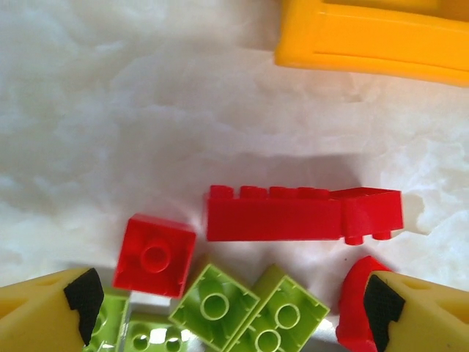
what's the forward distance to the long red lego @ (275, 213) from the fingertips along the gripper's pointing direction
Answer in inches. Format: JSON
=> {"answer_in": 1.6}
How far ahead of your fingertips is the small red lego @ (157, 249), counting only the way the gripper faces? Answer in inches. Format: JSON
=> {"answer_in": 1.4}
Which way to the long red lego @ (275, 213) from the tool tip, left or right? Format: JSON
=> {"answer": "right"}
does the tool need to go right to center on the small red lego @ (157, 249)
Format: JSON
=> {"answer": false}
